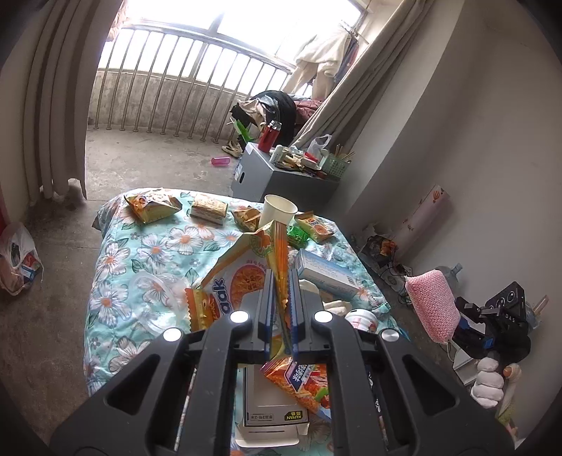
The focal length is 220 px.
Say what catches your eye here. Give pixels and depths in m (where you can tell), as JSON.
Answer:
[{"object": "clear plastic lid", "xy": [158, 302]}, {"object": "paper cup", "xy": [278, 210], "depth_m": 0.414}, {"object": "grey cabinet", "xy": [274, 179], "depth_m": 1.095}, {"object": "floral table", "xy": [116, 267], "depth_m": 0.248}, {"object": "blue-white box", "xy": [327, 277], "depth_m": 0.384}]

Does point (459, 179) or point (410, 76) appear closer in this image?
point (410, 76)

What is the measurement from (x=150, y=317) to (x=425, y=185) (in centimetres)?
197.4

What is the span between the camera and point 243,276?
151 millimetres

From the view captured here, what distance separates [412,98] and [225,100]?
171.8 cm

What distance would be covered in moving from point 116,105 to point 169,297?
2.162m

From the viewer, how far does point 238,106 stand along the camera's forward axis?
60.66 inches

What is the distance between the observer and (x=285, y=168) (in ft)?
3.691

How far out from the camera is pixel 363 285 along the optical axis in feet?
1.586

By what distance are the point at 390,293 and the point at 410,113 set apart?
1.268 m

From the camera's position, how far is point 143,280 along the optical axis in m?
0.260

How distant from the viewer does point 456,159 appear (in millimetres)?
1293

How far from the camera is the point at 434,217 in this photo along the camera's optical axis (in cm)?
137.3

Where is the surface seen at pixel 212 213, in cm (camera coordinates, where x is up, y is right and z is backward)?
(2.2, -14.1, -41.9)

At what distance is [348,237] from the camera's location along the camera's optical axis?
68.76 inches

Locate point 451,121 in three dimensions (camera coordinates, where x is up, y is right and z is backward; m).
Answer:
(0.884, 1.455, -1.269)

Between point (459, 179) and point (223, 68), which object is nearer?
point (459, 179)

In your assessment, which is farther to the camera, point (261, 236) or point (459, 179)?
point (459, 179)
